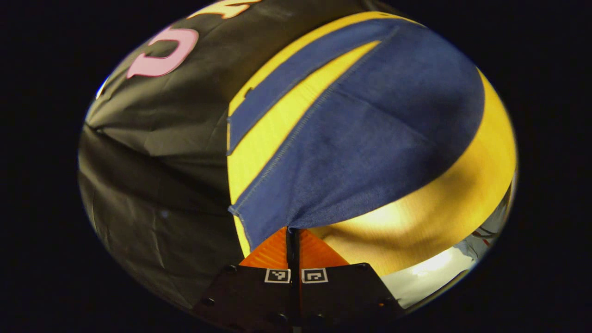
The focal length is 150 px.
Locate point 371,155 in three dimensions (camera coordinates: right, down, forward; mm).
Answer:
(75, -16, 133)

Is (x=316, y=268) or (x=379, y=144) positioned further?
(x=379, y=144)

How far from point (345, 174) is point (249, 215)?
0.180 metres

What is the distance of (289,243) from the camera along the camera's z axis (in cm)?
10.1

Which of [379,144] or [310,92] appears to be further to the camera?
[310,92]

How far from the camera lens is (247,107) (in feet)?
1.302

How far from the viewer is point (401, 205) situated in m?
0.104

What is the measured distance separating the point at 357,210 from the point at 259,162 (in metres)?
0.206

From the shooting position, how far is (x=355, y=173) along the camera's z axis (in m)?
0.140

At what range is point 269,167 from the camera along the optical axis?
235mm

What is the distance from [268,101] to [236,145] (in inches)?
6.23

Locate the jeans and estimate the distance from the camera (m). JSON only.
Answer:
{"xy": [365, 138], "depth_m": 0.142}

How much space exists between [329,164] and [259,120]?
237 mm

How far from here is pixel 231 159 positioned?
38.2 cm

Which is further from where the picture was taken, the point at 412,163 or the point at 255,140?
the point at 255,140

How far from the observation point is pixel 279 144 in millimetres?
245

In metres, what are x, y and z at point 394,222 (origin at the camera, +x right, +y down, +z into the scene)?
(0.089, 0.055, 0.104)

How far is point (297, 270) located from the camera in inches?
2.61
